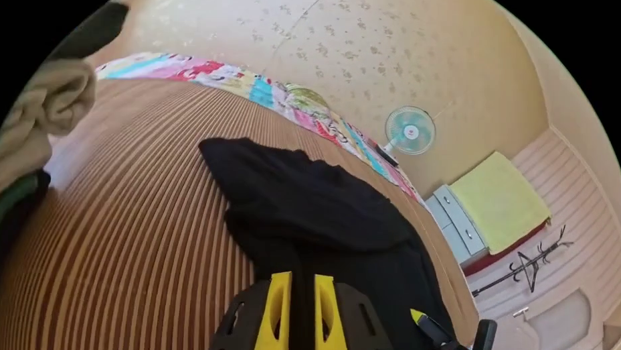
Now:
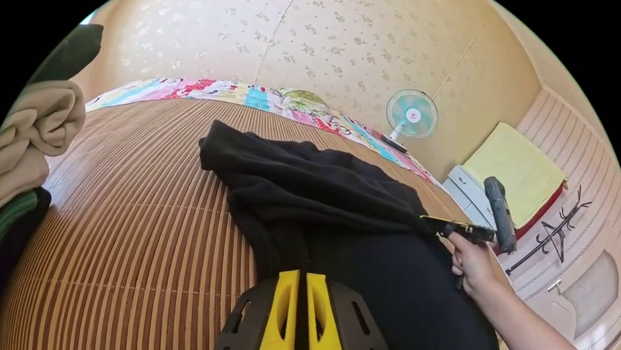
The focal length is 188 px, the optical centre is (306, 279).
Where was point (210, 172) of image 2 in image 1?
[209, 175]
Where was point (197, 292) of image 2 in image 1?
[194, 298]
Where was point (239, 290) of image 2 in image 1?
[231, 299]
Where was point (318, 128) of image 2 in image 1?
[316, 133]
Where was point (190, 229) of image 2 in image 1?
[189, 237]
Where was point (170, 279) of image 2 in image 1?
[172, 284]
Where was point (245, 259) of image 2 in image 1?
[237, 271]
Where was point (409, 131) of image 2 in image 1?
[404, 146]
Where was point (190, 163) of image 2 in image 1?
[191, 163]
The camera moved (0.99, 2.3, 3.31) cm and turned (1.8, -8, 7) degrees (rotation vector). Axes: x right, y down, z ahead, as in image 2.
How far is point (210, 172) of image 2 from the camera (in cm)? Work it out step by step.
Same point in image 1: (209, 175)
Lens distortion: too large to triangulate
Depth: about 21.5 cm
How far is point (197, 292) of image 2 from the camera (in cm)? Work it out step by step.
Same point in image 1: (194, 298)
Lens distortion: too large to triangulate
Depth: about 13.3 cm
